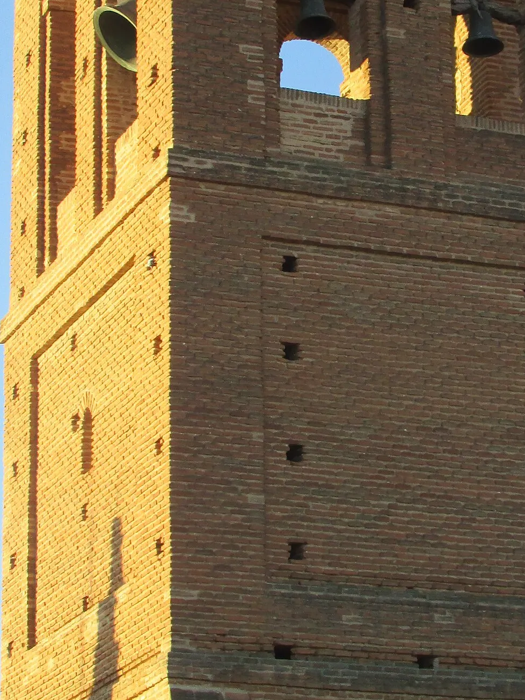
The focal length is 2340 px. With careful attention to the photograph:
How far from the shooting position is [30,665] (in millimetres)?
20311

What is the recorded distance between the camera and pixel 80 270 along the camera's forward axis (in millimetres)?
20179

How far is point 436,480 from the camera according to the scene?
1842 cm

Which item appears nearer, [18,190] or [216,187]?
[216,187]

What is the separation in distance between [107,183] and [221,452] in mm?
3387

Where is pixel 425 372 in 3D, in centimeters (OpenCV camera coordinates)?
(130, 18, 1867)

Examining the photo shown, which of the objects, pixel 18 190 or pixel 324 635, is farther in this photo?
pixel 18 190

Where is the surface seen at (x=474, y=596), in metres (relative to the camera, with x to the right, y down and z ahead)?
(1.65, 1.92, 18.22)

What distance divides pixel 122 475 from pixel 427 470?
2417 mm

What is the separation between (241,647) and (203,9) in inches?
206

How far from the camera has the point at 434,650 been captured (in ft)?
58.6

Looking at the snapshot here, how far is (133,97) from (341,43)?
7.30 feet

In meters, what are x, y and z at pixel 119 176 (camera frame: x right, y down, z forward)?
(-1.21, -1.47, 19.91)

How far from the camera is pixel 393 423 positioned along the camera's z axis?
60.6ft

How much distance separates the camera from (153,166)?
18.7 metres

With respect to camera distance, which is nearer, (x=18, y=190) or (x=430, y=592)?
(x=430, y=592)

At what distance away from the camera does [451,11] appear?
20084mm

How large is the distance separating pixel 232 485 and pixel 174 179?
8.08 feet

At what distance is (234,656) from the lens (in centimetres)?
1724

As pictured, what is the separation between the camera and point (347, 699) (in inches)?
687

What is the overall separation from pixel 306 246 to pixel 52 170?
12.6 ft
